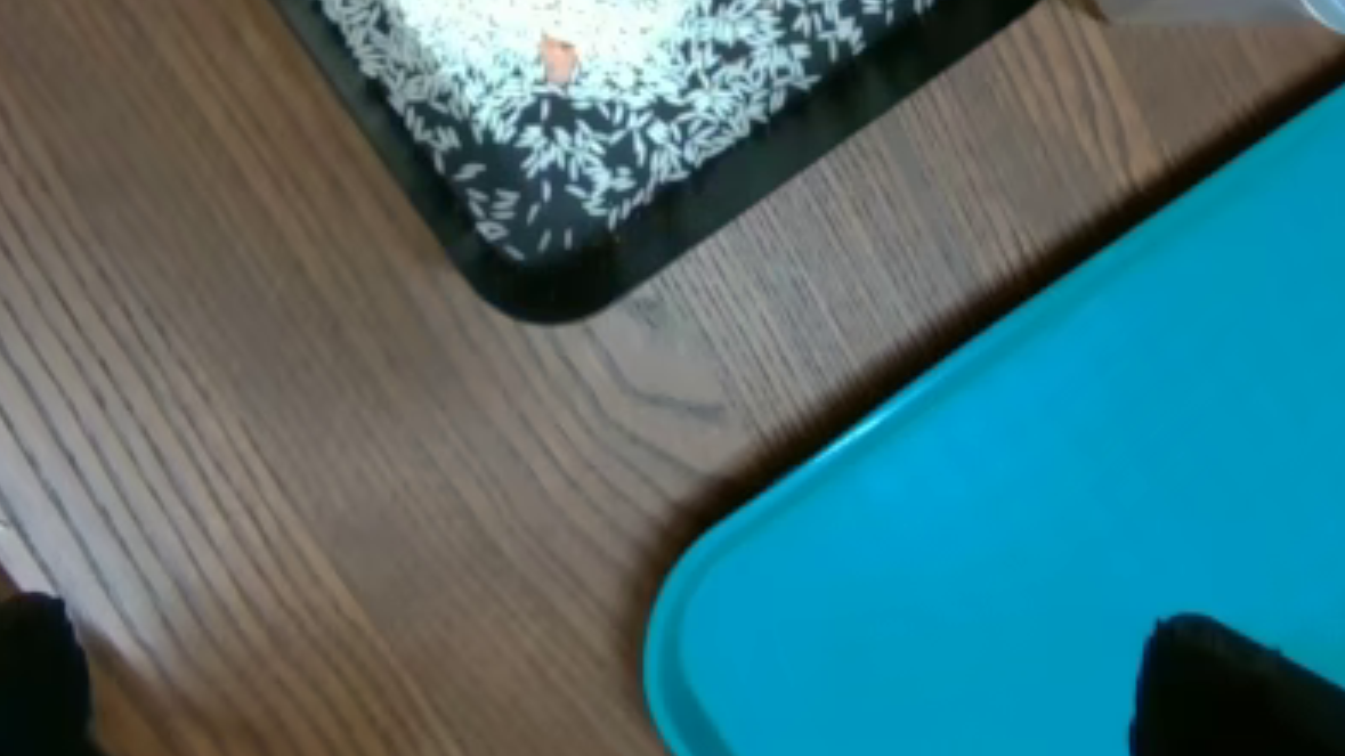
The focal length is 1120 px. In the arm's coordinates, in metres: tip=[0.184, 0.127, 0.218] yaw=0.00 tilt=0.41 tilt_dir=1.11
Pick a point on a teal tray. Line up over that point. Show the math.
Teal tray: pixel (1151, 460)
Spot straight below the gripper: (457, 306)
Error right in the image: about 0.222 m
Error up in the image: about -0.052 m
Image right, in the arm's axes = (cos(yaw), sin(yaw)) = (cos(0.00), sin(0.00)) = (1.000, 0.000)
Image up, in the arm's axes = (-sin(yaw), cos(yaw)) = (0.000, 1.000)
Move = error right * image right + error up * image up = 0.222 * (1.000, 0.000) + (-0.052) * (0.000, 1.000) = (0.222, -0.052) m
Goal = tip + move = (0.184, 0.127) + (0.222, -0.052) = (0.406, 0.075) m
Length of the move = sqrt(0.222^2 + (-0.052)^2) = 0.228 m
Lined up before moving (within 0.02 m)? 0.228 >= 0.02, so no
